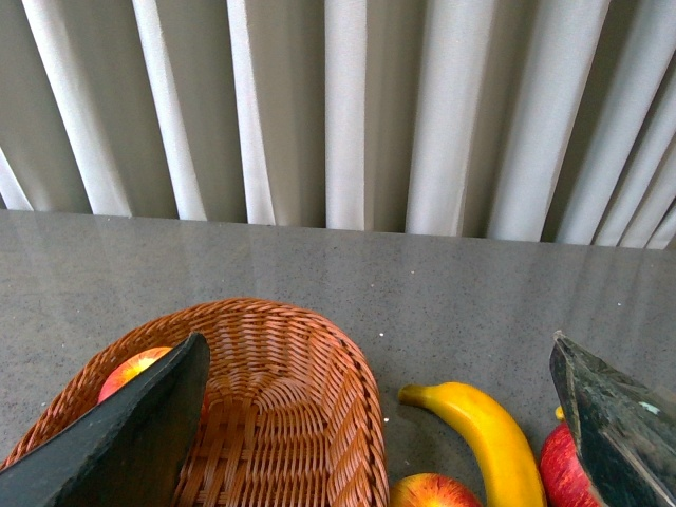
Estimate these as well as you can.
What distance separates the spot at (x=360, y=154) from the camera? 61.1 centimetres
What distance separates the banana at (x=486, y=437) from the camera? 33.0 centimetres
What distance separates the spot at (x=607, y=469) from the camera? 8.0 centimetres
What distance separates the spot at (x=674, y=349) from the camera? 46.1 centimetres
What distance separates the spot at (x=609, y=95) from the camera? 56.1 centimetres
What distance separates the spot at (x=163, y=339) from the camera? 38.0 centimetres
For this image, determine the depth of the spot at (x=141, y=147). 68.8 centimetres
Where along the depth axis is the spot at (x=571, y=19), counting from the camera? 49.7 centimetres
